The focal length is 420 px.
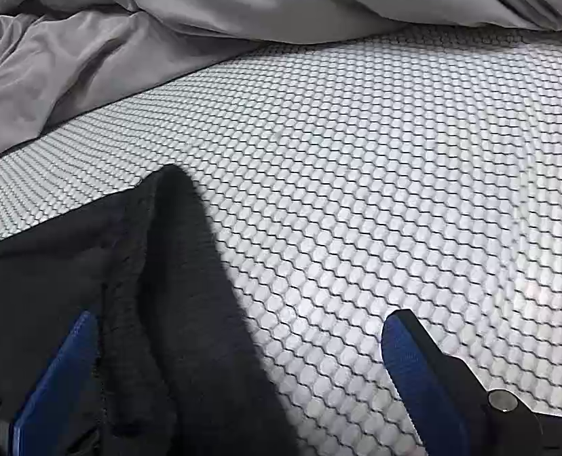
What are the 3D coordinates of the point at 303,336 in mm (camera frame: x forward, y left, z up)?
(203, -12, -54)

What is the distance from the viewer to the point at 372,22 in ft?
1.100

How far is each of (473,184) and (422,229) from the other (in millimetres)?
44

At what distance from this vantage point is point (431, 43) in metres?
0.329

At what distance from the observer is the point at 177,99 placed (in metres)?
0.397

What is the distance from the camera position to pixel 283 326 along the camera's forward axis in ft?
0.689

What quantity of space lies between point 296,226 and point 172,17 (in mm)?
259

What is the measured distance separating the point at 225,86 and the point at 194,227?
18.1 cm

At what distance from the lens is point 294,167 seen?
0.929 ft

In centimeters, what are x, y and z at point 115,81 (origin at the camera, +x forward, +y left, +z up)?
(42.7, 18.6, 16.5)

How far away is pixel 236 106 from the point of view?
1.165ft

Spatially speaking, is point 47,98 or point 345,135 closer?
point 345,135

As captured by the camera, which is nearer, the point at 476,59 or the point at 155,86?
the point at 476,59

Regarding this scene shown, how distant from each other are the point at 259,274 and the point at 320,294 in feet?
0.128

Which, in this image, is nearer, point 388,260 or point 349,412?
point 349,412

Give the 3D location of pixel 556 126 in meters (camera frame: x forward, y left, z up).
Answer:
(0.230, -0.185, 0.063)

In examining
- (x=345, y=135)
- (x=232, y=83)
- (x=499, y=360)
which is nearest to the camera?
(x=499, y=360)

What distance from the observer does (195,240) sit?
25.2 cm

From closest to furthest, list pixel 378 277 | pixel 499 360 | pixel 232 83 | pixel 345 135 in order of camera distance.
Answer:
pixel 499 360, pixel 378 277, pixel 345 135, pixel 232 83

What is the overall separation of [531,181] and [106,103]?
1.435 ft

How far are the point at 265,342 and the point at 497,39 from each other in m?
0.310

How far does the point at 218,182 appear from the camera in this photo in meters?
0.298

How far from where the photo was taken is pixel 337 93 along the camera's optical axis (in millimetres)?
322
